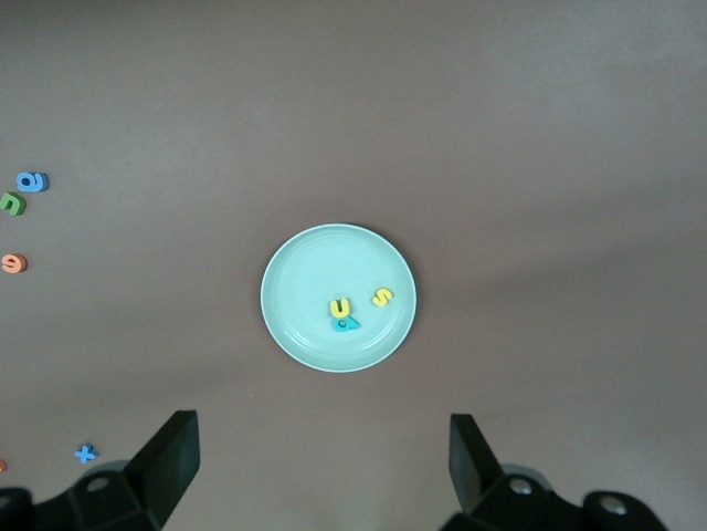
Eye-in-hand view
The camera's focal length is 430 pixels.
Measured at the fingertips, my distance to the green plate at (295, 282) is 16 inches.
